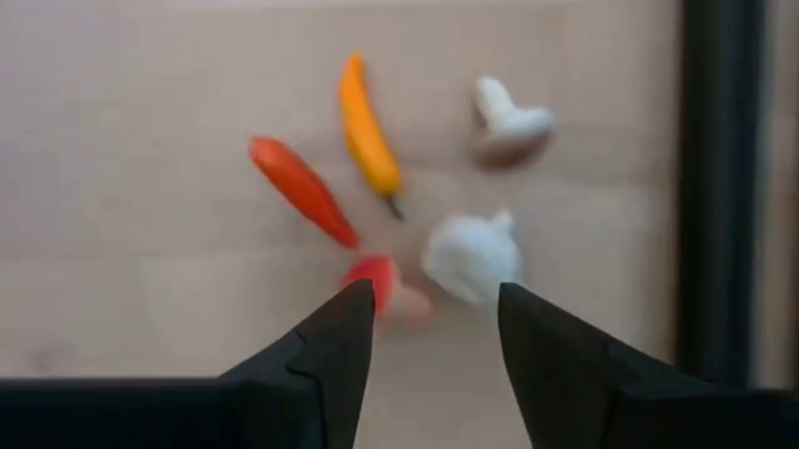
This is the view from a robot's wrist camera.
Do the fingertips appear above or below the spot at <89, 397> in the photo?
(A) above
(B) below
A
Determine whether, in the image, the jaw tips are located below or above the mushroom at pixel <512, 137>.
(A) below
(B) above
A
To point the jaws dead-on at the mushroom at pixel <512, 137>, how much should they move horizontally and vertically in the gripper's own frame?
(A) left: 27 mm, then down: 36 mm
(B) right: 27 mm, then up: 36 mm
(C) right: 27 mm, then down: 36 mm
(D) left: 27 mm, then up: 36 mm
B
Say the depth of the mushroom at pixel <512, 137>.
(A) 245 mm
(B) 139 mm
B
